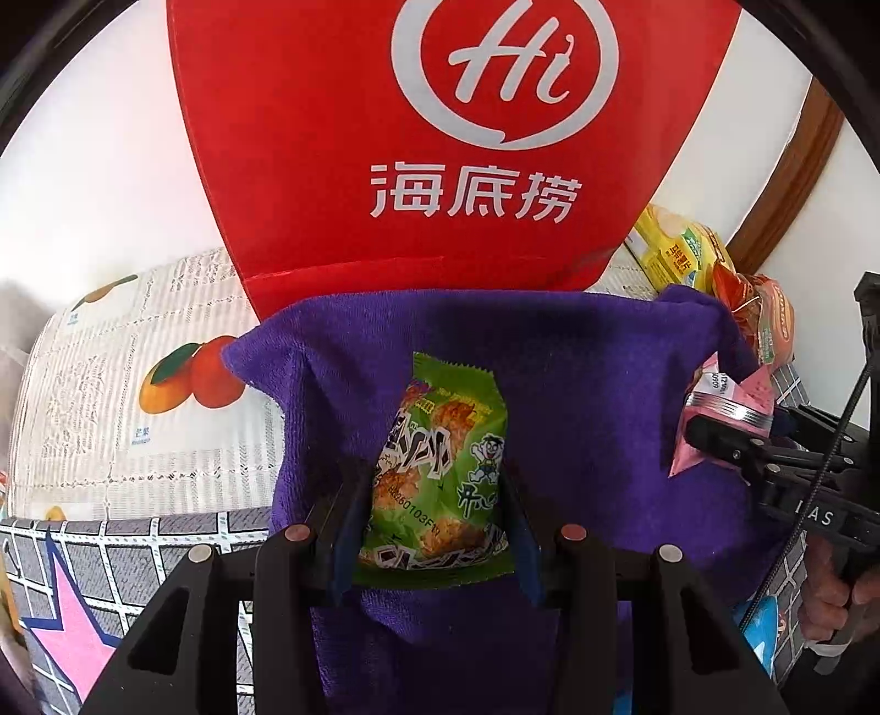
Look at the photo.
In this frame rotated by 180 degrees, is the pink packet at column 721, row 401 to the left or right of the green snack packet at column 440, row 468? left
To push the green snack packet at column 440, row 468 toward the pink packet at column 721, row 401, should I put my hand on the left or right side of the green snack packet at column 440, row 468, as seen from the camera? left
